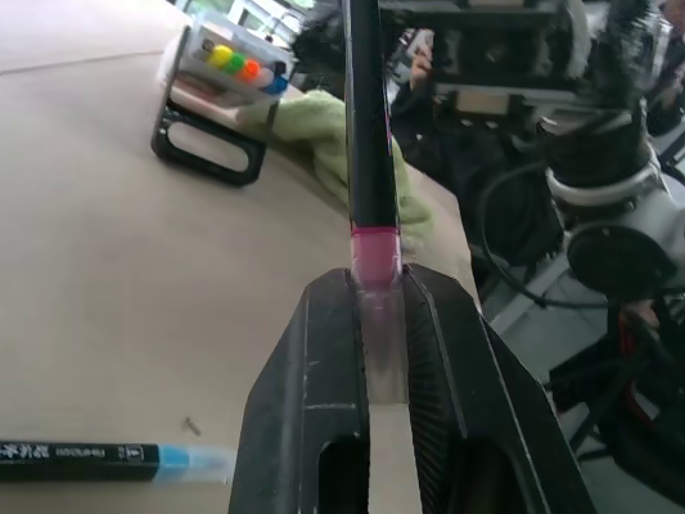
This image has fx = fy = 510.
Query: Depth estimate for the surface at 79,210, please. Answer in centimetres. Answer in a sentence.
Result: The distance from the camera to the surface at 79,210 is 24.5cm.
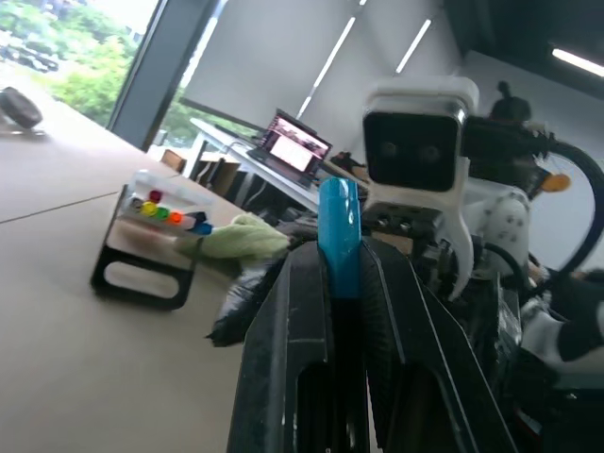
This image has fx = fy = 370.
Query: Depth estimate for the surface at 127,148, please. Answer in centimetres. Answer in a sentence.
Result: The distance from the camera to the surface at 127,148 is 62.7cm.
